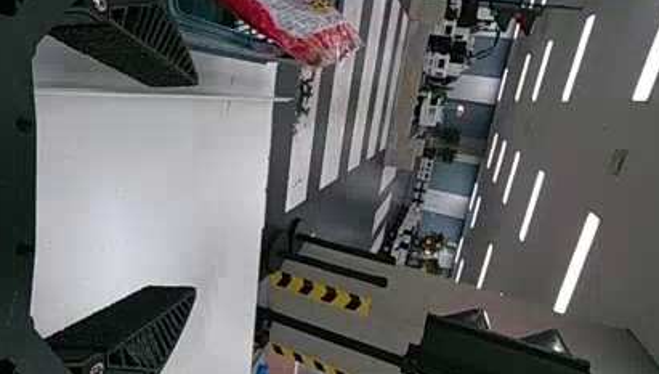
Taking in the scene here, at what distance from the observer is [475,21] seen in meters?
9.00

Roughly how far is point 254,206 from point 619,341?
3090 mm

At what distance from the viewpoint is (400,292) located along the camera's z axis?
2786 millimetres

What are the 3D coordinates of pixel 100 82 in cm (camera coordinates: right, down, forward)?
(-22.8, -10.4, 34.1)

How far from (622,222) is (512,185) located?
4.96 meters

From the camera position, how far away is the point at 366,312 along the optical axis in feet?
8.38

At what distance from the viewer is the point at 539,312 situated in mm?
2751

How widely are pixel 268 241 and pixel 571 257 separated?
3547mm

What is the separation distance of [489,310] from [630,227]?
1483 millimetres

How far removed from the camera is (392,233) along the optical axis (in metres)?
10.35

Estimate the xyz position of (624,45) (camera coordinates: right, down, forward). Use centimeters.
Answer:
(333.0, -159.8, 391.3)

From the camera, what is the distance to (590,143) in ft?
13.72

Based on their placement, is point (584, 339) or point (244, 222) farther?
point (584, 339)

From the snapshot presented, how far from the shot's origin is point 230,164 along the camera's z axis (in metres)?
0.58

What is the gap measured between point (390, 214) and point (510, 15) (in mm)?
5642

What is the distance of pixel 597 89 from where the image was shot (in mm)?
4356

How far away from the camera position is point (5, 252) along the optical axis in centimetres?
11.9

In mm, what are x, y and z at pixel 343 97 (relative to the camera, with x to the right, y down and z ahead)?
(143, -905, 3498)

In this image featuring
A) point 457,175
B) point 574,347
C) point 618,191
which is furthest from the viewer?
point 457,175

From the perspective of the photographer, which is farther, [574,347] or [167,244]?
[574,347]

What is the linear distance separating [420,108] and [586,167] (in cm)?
507.5

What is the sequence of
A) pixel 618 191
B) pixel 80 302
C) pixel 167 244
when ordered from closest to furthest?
pixel 80 302 → pixel 167 244 → pixel 618 191

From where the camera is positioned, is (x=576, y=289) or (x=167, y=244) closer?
(x=167, y=244)
